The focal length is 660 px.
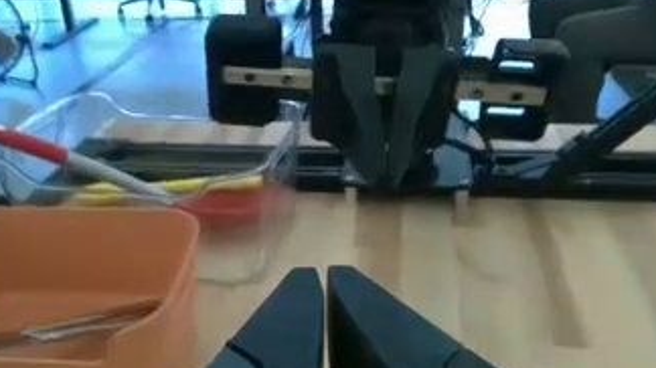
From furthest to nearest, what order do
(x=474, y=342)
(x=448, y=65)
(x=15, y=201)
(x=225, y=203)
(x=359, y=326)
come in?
(x=225, y=203) > (x=15, y=201) > (x=474, y=342) > (x=448, y=65) > (x=359, y=326)

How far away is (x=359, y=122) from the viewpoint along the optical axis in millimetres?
313

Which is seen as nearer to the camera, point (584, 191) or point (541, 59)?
point (541, 59)

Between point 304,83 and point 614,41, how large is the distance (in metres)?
1.914

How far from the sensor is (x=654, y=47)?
1980 millimetres

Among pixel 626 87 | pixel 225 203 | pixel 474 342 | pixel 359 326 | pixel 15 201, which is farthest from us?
pixel 626 87

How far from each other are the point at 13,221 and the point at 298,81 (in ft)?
0.940

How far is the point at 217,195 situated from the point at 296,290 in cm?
52.9

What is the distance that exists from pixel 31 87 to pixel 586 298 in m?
3.529

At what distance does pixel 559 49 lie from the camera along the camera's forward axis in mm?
348

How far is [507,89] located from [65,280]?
36.9 cm

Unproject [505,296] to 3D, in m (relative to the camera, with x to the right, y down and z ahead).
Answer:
(0.135, 0.087, 0.521)

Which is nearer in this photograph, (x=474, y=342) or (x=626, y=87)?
(x=474, y=342)

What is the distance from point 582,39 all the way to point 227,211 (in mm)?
1770

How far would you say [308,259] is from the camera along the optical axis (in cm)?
57.1

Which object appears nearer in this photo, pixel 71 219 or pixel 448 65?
pixel 448 65

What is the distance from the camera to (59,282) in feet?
1.696

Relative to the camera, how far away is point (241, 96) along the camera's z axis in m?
0.360

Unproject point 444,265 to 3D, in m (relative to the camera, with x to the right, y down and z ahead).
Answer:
(0.095, 0.068, 0.559)

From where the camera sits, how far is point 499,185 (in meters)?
0.660

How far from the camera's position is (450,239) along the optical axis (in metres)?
0.593

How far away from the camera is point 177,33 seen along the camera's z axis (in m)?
4.178

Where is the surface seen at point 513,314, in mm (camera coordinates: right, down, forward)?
(136, 97, 501)
